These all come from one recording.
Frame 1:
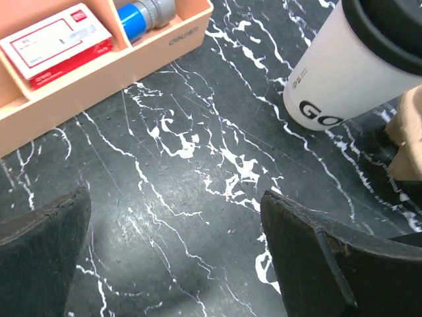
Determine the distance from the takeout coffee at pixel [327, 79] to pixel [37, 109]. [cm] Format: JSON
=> {"answer_cm": 20.4}
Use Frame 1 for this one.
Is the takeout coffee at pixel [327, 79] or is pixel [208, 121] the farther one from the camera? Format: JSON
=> {"answer": "pixel [208, 121]"}
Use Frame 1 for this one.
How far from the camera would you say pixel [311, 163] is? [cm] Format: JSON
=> {"answer_cm": 26.0}
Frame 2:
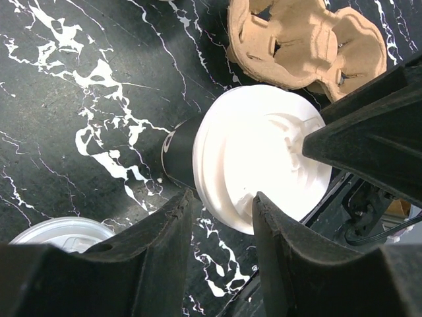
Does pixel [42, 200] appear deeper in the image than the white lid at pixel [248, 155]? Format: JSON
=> {"answer": true}
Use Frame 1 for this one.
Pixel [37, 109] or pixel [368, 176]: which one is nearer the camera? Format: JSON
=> {"answer": "pixel [37, 109]"}
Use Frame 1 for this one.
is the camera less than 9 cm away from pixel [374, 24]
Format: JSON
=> {"answer": false}
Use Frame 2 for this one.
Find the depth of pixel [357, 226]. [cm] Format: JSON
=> {"answer_cm": 37.0}
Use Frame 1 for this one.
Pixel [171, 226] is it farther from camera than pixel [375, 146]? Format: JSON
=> {"answer": false}
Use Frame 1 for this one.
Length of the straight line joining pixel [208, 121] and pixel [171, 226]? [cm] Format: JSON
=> {"answer_cm": 9.5}
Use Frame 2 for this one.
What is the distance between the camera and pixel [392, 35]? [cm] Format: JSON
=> {"answer_cm": 40.6}
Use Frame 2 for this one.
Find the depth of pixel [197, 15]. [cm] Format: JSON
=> {"answer_cm": 26.1}
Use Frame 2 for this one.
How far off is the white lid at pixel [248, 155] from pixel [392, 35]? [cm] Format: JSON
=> {"answer_cm": 40.1}
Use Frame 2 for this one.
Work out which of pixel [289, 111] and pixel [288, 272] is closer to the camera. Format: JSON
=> {"answer": "pixel [288, 272]"}
